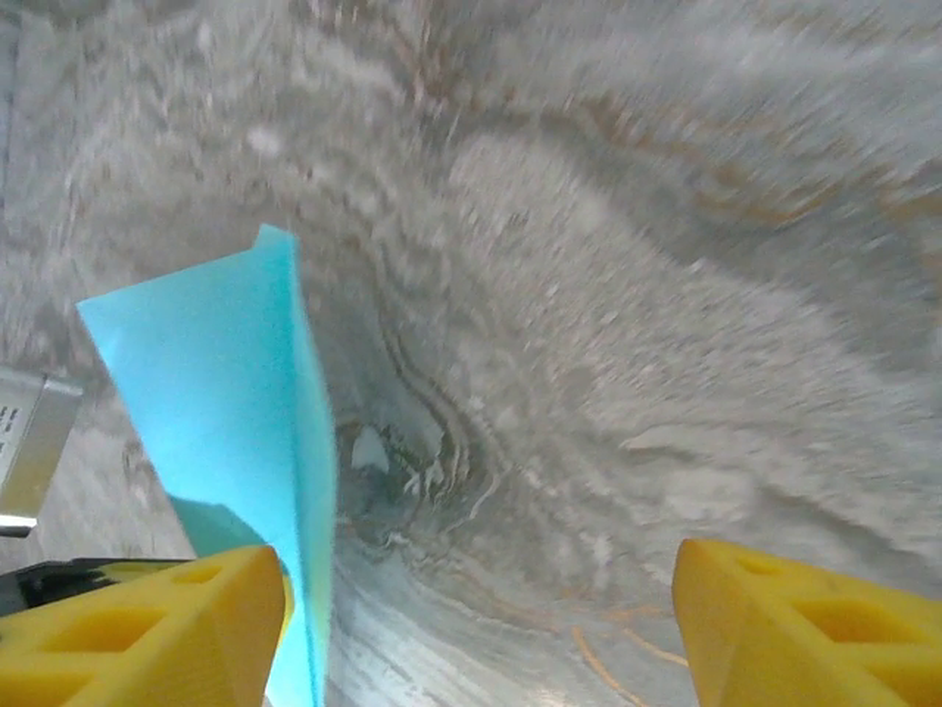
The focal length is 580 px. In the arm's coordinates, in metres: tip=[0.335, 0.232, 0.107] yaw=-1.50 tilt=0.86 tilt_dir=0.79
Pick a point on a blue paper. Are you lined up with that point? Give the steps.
Blue paper: pixel (208, 352)
Going straight down, the gripper lands at: (670, 514)
Error right in the image ≈ -0.121 m
Error up in the image ≈ 0.053 m
Image right, in the arm's axes = (cos(yaw), sin(yaw)) = (cos(-1.50), sin(-1.50)) = (0.071, -0.997)
Image up, in the arm's axes = (-sin(yaw), cos(yaw)) = (0.997, 0.071)
Move = error right × image right + error up × image up = -0.121 × (0.071, -0.997) + 0.053 × (0.997, 0.071) = (0.044, 0.124) m
Goal = tip + move = (0.335, 0.232) + (0.044, 0.124) = (0.379, 0.356) m
Distance to move = √(0.044² + 0.124²) = 0.132 m
Lined up (within 0.02 m)? 0.132 ≥ 0.02, so no
